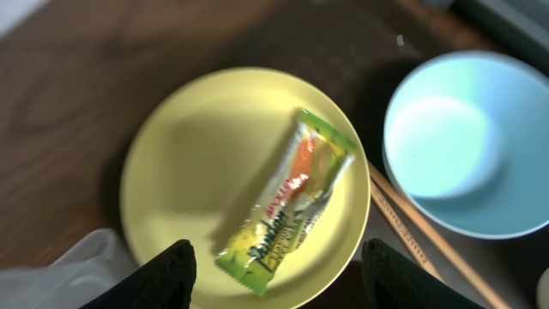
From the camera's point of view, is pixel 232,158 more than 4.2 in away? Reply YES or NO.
YES
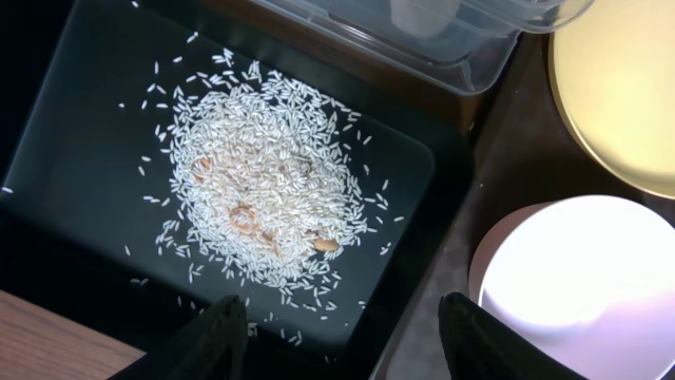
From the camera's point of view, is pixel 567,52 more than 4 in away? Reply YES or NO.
YES
